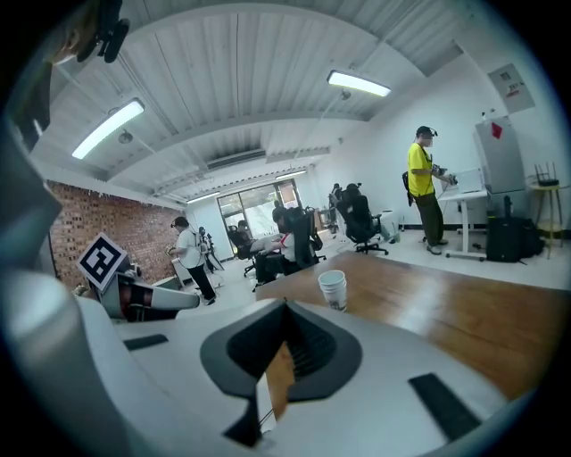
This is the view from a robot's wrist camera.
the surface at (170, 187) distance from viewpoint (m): 3.00
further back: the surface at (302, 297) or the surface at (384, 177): surface at (384, 177)
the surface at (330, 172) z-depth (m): 4.68
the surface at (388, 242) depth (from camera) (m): 2.30
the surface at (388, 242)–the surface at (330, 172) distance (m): 3.35
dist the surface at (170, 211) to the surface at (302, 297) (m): 5.13
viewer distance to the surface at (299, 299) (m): 0.48
